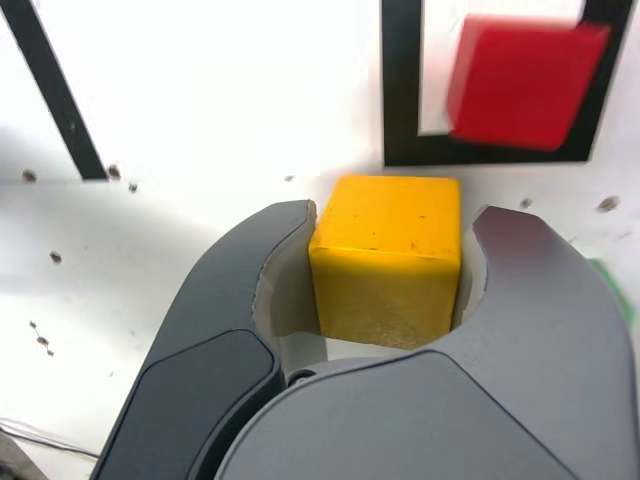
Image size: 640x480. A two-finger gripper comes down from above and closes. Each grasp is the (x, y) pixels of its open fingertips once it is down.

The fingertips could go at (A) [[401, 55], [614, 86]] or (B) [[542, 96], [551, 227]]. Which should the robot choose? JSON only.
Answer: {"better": "A", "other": "finger_hits_object"}

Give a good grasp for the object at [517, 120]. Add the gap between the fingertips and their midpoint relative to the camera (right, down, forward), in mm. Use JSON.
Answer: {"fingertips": [[409, 64], [601, 89]], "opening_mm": 79, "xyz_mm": [78, -69, 163]}

